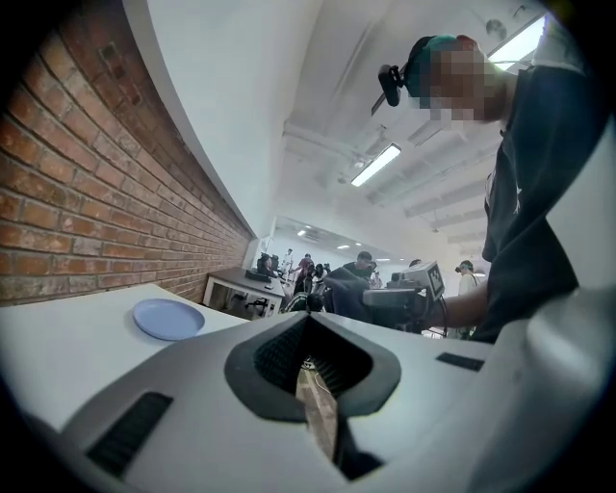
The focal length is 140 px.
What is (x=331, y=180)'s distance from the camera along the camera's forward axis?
3.24 metres

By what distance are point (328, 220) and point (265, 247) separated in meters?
1.74

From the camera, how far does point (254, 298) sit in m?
3.10

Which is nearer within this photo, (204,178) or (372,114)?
(204,178)

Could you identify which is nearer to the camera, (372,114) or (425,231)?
(372,114)

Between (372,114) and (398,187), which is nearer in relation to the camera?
(372,114)

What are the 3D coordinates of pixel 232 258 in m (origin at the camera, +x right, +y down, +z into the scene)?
(-1.145, 0.231, 2.069)

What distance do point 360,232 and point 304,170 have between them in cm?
208.3

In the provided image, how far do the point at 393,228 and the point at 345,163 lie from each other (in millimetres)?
2369

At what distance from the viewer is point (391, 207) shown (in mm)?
3742

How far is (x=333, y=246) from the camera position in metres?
4.22

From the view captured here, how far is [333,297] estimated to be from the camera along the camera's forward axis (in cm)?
23.3

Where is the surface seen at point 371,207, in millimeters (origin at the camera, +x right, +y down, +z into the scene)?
(1707, -969, 3686)

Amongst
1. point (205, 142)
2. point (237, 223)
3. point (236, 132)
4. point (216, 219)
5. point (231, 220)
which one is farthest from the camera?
point (237, 223)

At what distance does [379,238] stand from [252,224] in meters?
3.24

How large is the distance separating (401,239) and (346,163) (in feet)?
9.00

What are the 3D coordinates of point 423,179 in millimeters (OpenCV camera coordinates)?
(2339, -1287, 2336)

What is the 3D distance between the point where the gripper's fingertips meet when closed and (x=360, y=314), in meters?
0.14

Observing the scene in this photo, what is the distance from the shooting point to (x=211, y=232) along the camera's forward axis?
1154 mm

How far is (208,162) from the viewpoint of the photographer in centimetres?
59.8

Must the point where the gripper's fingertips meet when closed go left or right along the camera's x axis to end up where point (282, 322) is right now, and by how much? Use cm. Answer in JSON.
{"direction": "left", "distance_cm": 2.5}

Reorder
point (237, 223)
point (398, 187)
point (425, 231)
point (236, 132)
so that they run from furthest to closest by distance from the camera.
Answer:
1. point (425, 231)
2. point (398, 187)
3. point (237, 223)
4. point (236, 132)

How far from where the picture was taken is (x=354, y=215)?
11.963ft

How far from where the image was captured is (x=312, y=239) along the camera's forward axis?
163.77 inches

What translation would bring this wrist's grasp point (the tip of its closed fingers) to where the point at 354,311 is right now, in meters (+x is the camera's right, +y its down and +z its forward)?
(0.067, 0.055, 0.104)

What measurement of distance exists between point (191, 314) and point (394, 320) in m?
0.66

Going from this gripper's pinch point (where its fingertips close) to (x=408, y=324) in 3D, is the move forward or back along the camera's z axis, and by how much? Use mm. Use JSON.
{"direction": "forward", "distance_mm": 96}
